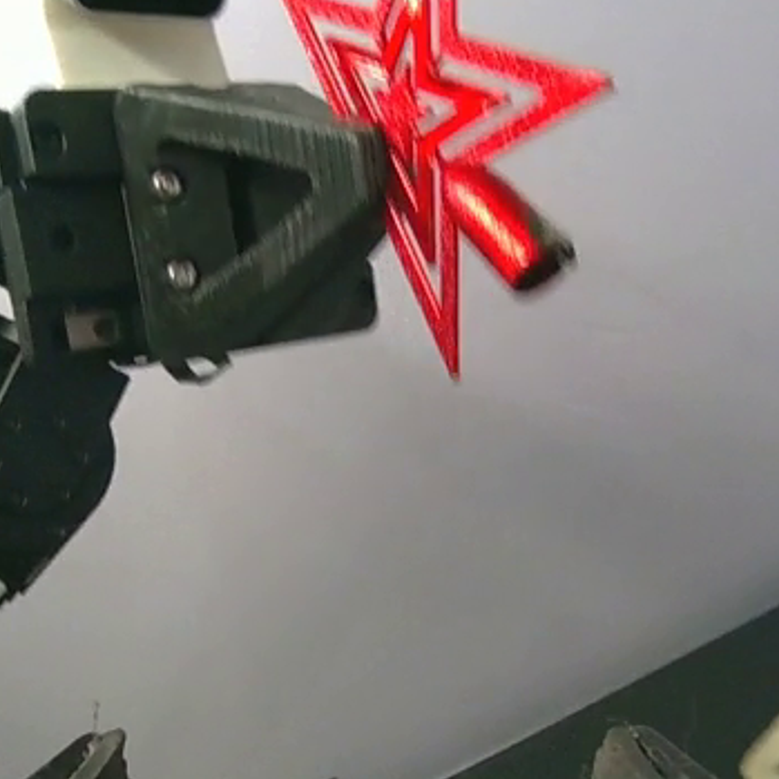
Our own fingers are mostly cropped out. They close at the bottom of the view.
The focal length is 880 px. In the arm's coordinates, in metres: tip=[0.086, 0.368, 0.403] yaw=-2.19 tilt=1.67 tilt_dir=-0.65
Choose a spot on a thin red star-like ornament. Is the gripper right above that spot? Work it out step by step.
Thin red star-like ornament: at (443, 193)
Going straight down, the gripper lands: below the image
Offset right in the image ≈ 0.034 m
Offset up in the image ≈ 0.085 m
Image right, in the arm's axes = (cos(yaw), sin(yaw)) = (cos(-2.19), sin(-2.19)) = (-0.580, -0.814)
Image up, in the arm's axes = (-sin(yaw), cos(yaw)) = (0.814, -0.580)
Move = offset right × image right + offset up × image up = 0.034 × (-0.580, -0.814) + 0.085 × (0.814, -0.580) = (0.049, -0.077) m
Goal = tip + move = (0.086, 0.368) + (0.049, -0.077) = (0.135, 0.291) m
Length of the move = √(0.049² + (-0.077)²) = 0.091 m
Lined up (within 0.02 m)? 0.091 ≥ 0.02, so no
